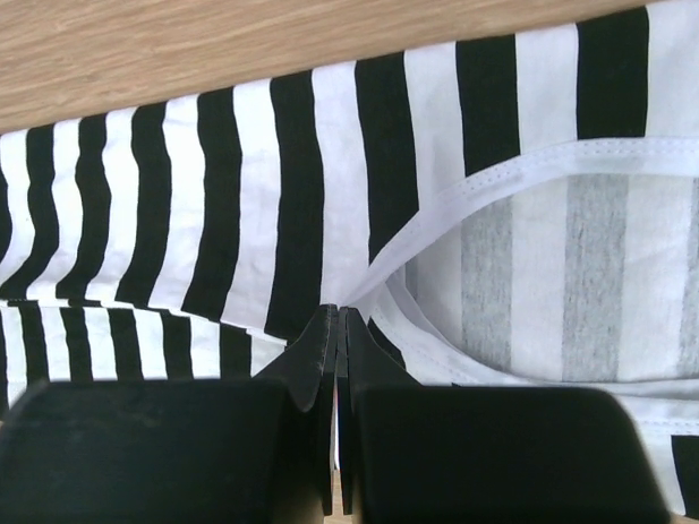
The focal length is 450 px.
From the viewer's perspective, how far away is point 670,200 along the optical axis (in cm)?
15.4

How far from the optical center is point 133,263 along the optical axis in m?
0.236

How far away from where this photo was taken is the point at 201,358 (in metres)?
0.232

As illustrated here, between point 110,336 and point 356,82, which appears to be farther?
point 110,336

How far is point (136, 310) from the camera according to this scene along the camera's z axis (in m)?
0.244

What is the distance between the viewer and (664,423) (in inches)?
6.38

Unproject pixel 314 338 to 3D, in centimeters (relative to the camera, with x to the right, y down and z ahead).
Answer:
(-0.9, 1.9, 11.0)

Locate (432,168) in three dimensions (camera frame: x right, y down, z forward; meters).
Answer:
(0.033, -0.038, 0.179)

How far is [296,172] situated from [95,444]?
0.578 feet

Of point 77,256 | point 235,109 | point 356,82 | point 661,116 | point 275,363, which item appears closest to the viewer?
point 275,363

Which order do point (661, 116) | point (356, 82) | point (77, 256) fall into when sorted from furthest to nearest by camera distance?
point (77, 256), point (356, 82), point (661, 116)

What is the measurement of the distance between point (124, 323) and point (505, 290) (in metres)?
0.203

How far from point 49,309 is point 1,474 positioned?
0.286 m

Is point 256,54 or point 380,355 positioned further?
point 256,54

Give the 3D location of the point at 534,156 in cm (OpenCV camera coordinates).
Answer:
(6.9, -3.9, 16.5)

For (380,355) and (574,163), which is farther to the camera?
(574,163)

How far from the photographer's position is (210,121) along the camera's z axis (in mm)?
209

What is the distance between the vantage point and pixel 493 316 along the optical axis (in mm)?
180

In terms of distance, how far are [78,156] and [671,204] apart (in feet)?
0.908

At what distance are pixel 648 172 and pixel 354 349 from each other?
126 mm

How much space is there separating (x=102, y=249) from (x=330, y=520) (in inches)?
8.27

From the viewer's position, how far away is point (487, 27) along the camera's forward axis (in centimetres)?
16.5

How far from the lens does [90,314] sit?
255 millimetres
